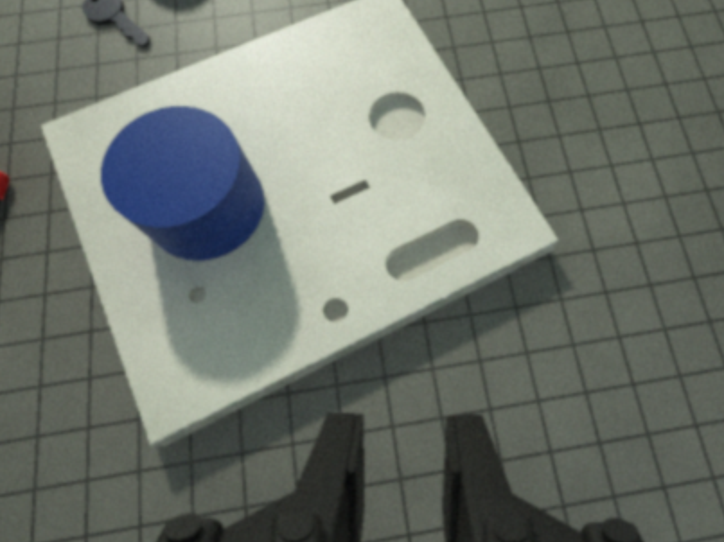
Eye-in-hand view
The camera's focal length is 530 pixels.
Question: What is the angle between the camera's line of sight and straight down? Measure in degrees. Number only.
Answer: 20

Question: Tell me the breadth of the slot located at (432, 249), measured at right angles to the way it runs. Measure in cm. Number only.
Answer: 1.5

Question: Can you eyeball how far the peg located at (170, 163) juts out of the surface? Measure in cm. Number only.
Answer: 3.3

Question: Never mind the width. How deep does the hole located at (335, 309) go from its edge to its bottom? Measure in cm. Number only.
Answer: 0.5

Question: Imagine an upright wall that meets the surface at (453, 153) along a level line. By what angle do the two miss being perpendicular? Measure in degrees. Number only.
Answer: 0

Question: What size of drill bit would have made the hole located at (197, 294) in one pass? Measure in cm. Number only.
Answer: 0.7

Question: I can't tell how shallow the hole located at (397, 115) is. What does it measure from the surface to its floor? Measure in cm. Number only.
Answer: 0.4

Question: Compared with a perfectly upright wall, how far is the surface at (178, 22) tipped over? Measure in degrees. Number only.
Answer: 90

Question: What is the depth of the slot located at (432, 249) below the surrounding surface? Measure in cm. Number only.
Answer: 0.6

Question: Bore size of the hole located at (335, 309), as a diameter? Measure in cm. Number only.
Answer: 1.0

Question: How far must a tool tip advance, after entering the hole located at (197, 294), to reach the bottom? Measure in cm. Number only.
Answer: 0.3

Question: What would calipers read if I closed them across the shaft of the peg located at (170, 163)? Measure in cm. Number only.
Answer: 4.8

